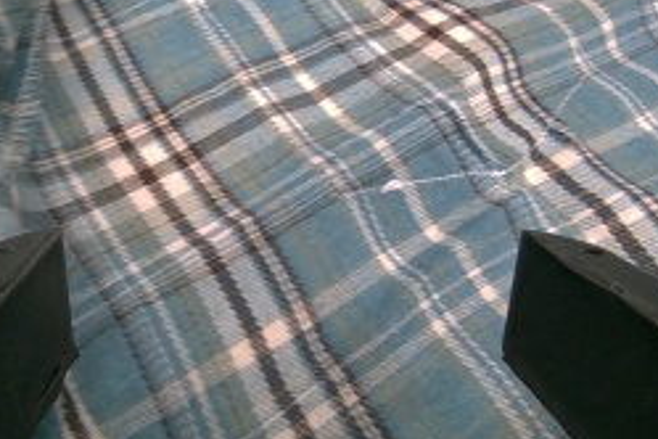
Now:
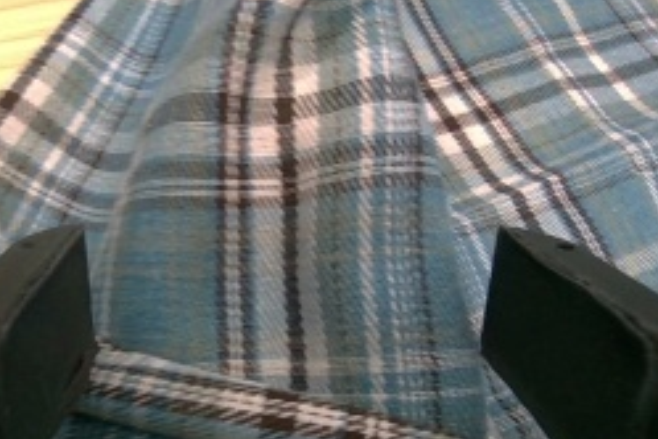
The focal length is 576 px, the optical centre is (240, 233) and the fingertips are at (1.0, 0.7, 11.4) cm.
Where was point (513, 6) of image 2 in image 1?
[218, 34]
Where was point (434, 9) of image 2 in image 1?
[136, 50]
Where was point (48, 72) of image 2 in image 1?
out of view
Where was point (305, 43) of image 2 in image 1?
out of view
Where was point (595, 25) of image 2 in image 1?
[302, 41]
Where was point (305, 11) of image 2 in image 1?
out of view
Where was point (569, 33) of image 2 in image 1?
[274, 54]
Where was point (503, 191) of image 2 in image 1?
[195, 244]
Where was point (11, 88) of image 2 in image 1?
out of view
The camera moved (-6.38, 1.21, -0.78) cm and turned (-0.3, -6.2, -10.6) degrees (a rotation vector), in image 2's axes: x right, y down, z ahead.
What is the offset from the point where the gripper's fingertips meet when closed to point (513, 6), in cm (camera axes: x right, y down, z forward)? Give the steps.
Same point in image 1: (218, 34)
Lens distortion: small
Without the rotation = (218, 34) rotated by (0.3, 6.2, 10.6) degrees = (318, 35)
Shift in x = 318 - 513 = -195 px
Pixels from centre = 318 - 240 = 78 px
Depth = (focal length * move right - pixels from centre * move ahead) / shift = (576 * (-6.38) - 78 * (-0.78)) / (-195) = (-3674.88 - (-60.84)) / (-195) = -3614.04 / (-195) = 18.5 cm
Right of the camera ~ 8.9 cm
Down from the camera ~ -7.4 cm
Offset = (right, down, depth) - fingertips = (8.9, -7.4, 18.5) - (1.0, 0.7, 11.4) = (7.9, -8.1, 7.1) cm
Is that point where the fingertips would close? no
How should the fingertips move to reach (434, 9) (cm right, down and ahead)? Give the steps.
Same point in image 1: (136, 50)
Lens distortion: small
Without the rotation = (136, 50) rotated by (0.3, 6.2, 10.6) degrees = (234, 38)
Shift in x = 234 - 434 = -200 px
Pixels from centre = 234 - 240 = -6 px
Depth = (focal length * move right - pixels from centre * move ahead) / shift = (576 * (-6.38) - (-6) * (-0.78)) / (-200) = (-3674.88 - 4.68) / (-200) = -3679.56 / (-200) = 18.4 cm
Right of the camera = (x - centre x) * depth / focal length = (434 - 240) * 18.4 / 576 = 6.2 cm
Down from the camera = (y - centre y) * depth / focal length = (9 - 233) * 18.4 / 576 = -7.2 cm
Offset = (right, down, depth) - fingertips = (6.2, -7.2, 18.4) - (1.0, 0.7, 11.4) = (5.2, -7.9, 7.0) cm
Is that point where the fingertips would close? no
